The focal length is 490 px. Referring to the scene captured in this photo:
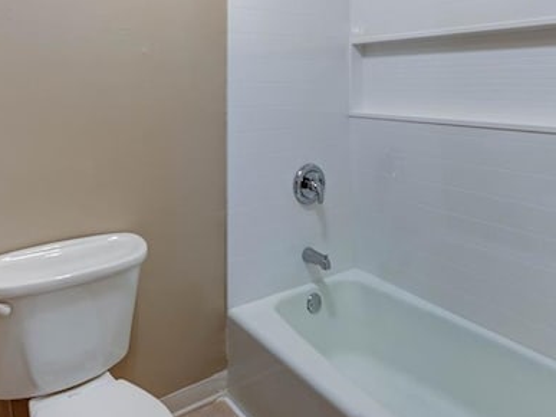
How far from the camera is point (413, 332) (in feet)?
6.71

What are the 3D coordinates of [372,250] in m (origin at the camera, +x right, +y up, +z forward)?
(0.43, -0.19, 2.26)

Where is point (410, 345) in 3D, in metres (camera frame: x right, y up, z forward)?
(0.53, -0.55, 2.05)

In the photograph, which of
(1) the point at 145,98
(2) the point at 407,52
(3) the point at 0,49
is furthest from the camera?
(2) the point at 407,52

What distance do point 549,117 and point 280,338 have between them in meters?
1.16

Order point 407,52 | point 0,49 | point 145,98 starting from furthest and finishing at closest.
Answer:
point 407,52 > point 145,98 > point 0,49

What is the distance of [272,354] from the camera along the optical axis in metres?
1.71

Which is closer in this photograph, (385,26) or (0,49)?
(0,49)

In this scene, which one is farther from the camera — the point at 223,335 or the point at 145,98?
the point at 223,335

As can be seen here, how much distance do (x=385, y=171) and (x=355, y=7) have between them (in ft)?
2.41

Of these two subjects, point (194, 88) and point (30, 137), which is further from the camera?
point (194, 88)

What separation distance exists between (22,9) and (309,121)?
3.75ft

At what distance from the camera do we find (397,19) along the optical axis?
1981mm

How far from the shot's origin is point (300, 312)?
2123 millimetres

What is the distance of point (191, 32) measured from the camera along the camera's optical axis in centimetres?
172

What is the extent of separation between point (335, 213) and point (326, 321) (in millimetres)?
474

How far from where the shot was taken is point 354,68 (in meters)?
2.19

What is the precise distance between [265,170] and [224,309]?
0.58m

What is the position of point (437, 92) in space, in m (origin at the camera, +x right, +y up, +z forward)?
(0.63, 0.46, 1.93)

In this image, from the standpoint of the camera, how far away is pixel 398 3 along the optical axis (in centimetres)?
196

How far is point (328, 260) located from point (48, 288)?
118 centimetres

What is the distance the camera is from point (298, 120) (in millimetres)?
2048

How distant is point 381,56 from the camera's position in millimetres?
2129
